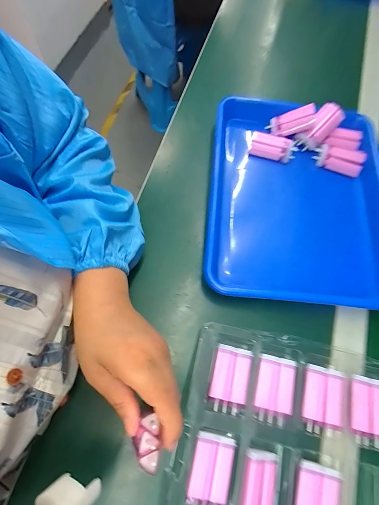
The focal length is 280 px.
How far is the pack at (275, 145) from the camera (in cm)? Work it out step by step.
Edges: (250, 139), (296, 150)
Physical span ≈ 7.3 cm
Span in the image = √((296 − 250)² + (150 − 139)²) = 47 px
Distance = focal length × physical span ÷ span in the image = 280 × 7.3 ÷ 47 = 43.5 cm
